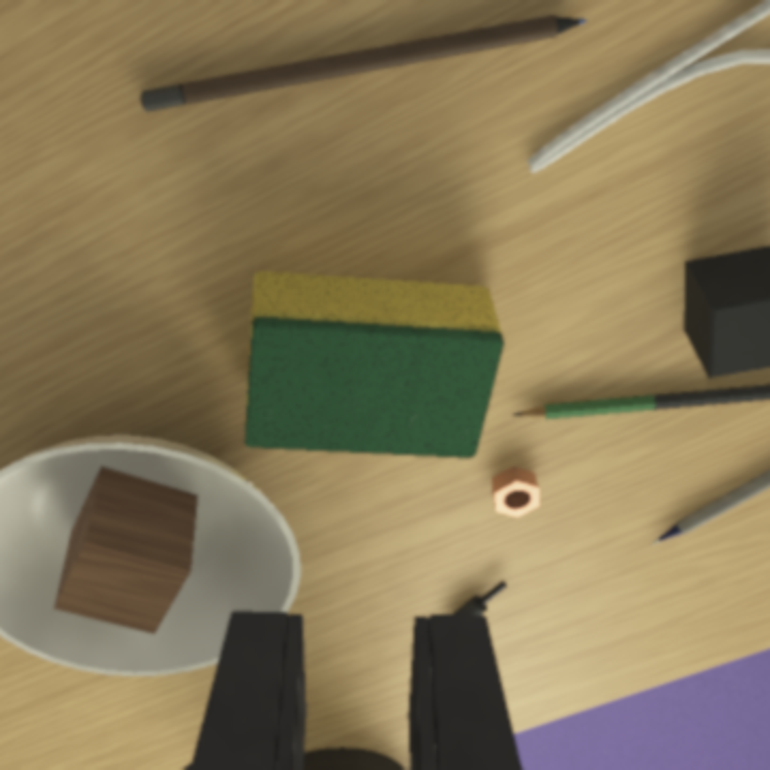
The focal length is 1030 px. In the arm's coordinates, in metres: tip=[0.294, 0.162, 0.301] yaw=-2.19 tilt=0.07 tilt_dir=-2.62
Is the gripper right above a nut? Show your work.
Nut: at (518, 499)
Going straight down, the gripper lands at: (314, 17)
Gap right in the image ≈ 0.088 m
Gap up in the image ≈ -0.216 m
Image right, in the arm's axes = (cos(yaw), sin(yaw)) = (cos(-2.19), sin(-2.19)) = (-0.580, -0.814)
Image up, in the arm's axes = (-sin(yaw), cos(yaw)) = (0.814, -0.580)
Move = gap right × image right + gap up × image up = 0.088 × (-0.580, -0.814) + (-0.216) × (0.814, -0.580) = (-0.227, 0.054) m
Goal = tip + move = (0.294, 0.162) + (-0.227, 0.054) = (0.067, 0.216) m
Distance to move = √((-0.227)² + 0.054²) = 0.233 m
Lined up (within 0.02 m)? 0.233 ≥ 0.02, so no
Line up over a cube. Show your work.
Cube: at (743, 311)
Going straight down, the gripper lands at: (314, 17)
Gap right in the image ≈ 0.150 m
Gap up in the image ≈ -0.095 m
Image right, in the arm's axes = (cos(yaw), sin(yaw)) = (cos(-2.19), sin(-2.19)) = (-0.580, -0.814)
Image up, in the arm's axes = (-sin(yaw), cos(yaw)) = (0.814, -0.580)
Move = gap right × image right + gap up × image up = 0.150 × (-0.580, -0.814) + (-0.095) × (0.814, -0.580) = (-0.164, -0.067) m
Goal = tip + move = (0.294, 0.162) + (-0.164, -0.067) = (0.130, 0.095) m
Distance to move = √((-0.164)² + (-0.067)²) = 0.177 m
Lined up already (within 0.02 m)? 0.177 ≥ 0.02, so no
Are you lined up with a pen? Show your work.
Pen: at (356, 63)
Going straight down, the gripper lands at: (314, 17)
Gap right in the image ≈ 0.013 m
Gap up in the image ≈ -0.013 m
Image right, in the arm's axes = (cos(yaw), sin(yaw)) = (cos(-2.19), sin(-2.19)) = (-0.580, -0.814)
Image up, in the arm's axes = (-sin(yaw), cos(yaw)) = (0.814, -0.580)
Move = gap right × image right + gap up × image up = 0.013 × (-0.580, -0.814) + (-0.013) × (0.814, -0.580) = (-0.018, -0.003) m
Goal = tip + move = (0.294, 0.162) + (-0.018, -0.003) = (0.276, 0.159) m
Distance to move = √((-0.018)² + (-0.003)²) = 0.018 m
Lined up (within 0.02 m)? 0.018 < 0.02, so yes
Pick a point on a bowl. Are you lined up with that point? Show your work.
Bowl: at (37, 527)
Going straight down, the gripper lands at: (314, 17)
Gap right in the image ≈ -0.126 m
Gap up in the image ≈ -0.221 m
Image right, in the arm's axes = (cos(yaw), sin(yaw)) = (cos(-2.19), sin(-2.19)) = (-0.580, -0.814)
Image up, in the arm's axes = (-sin(yaw), cos(yaw)) = (0.814, -0.580)
Move = gap right × image right + gap up × image up = -0.126 × (-0.580, -0.814) + (-0.221) × (0.814, -0.580) = (-0.107, 0.231) m
Goal = tip + move = (0.294, 0.162) + (-0.107, 0.231) = (0.187, 0.393) m
Distance to move = √((-0.107)² + 0.231²) = 0.255 m
Lined up (within 0.02 m)? 0.255 ≥ 0.02, so no
